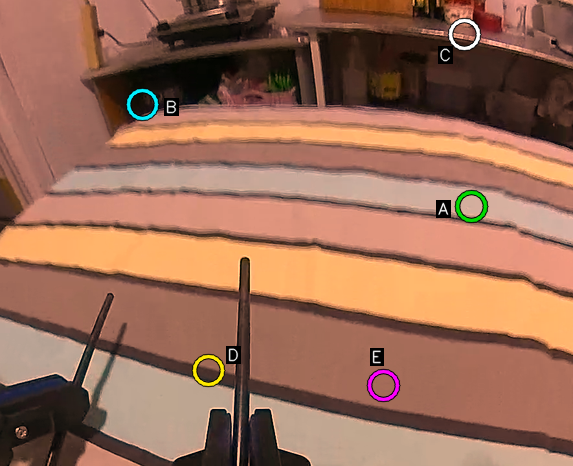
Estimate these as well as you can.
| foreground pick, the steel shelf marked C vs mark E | Mark E. |
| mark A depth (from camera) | 276 mm. |
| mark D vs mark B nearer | Mark D. |
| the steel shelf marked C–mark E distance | 1068 mm. |
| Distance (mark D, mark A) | 218 mm. |
